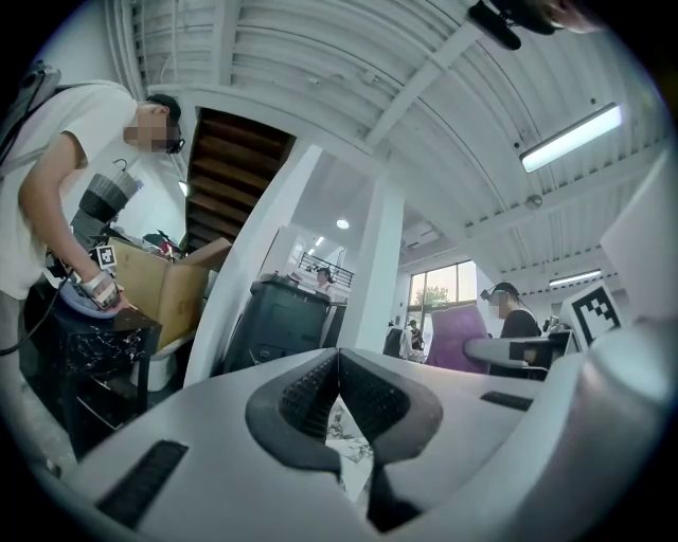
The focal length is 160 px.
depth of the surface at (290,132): 4.1 feet
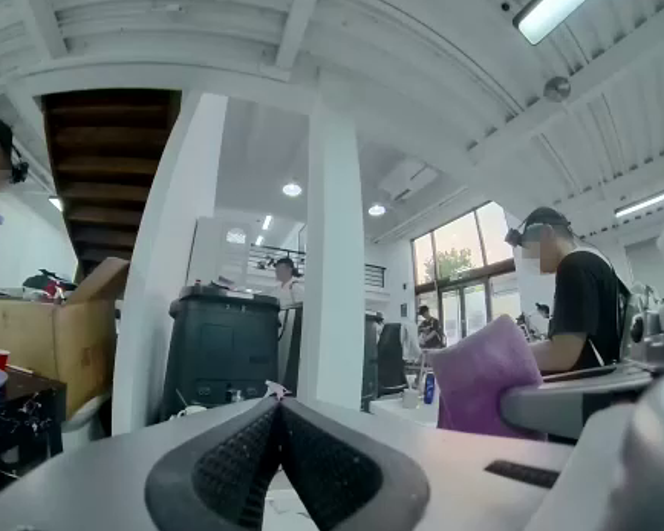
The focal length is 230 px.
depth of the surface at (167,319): 4.0 feet
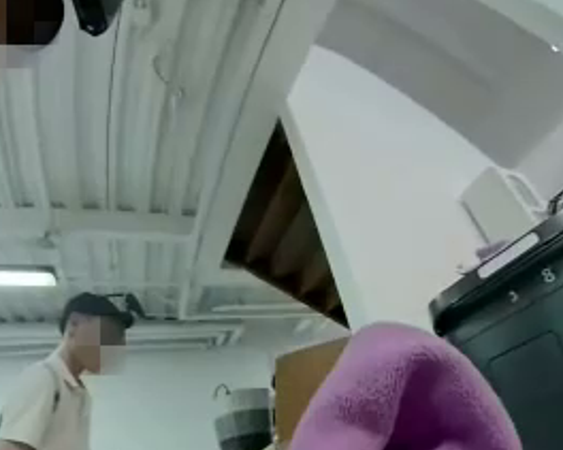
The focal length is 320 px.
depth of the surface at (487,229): 5.2 feet
